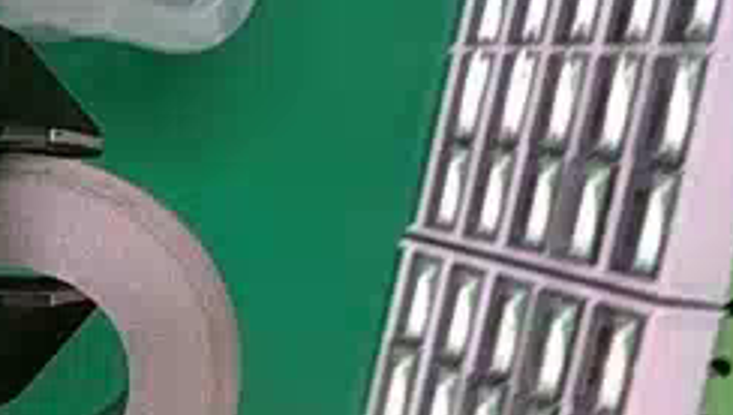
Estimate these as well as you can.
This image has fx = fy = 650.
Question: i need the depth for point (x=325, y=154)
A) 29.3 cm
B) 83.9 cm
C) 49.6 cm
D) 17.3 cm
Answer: C) 49.6 cm

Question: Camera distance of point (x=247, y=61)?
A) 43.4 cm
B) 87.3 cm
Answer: A) 43.4 cm

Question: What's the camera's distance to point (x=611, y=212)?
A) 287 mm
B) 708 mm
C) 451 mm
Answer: C) 451 mm

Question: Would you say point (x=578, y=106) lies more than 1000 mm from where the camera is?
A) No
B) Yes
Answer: A) No

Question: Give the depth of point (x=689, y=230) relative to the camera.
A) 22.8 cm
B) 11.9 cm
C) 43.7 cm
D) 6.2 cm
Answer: C) 43.7 cm

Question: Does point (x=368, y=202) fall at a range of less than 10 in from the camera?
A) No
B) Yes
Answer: A) No

